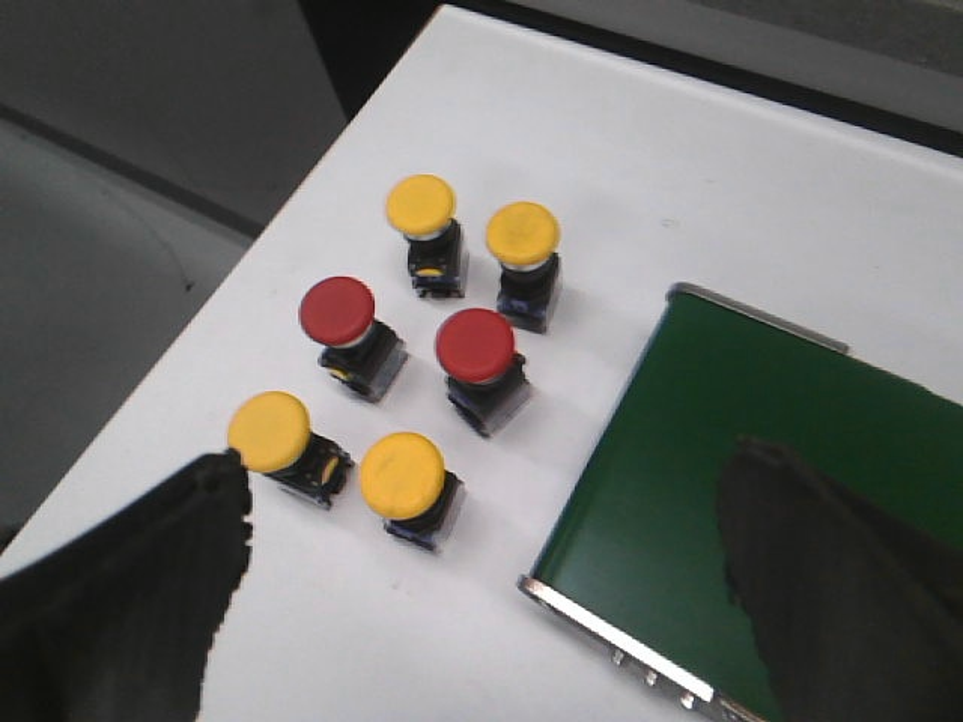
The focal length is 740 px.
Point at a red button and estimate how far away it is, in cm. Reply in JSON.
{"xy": [476, 337], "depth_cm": 34.2}
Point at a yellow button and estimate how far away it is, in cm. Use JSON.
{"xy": [402, 470], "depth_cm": 31.8}
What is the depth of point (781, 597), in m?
0.096
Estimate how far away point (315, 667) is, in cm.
35.6
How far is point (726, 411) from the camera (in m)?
0.319
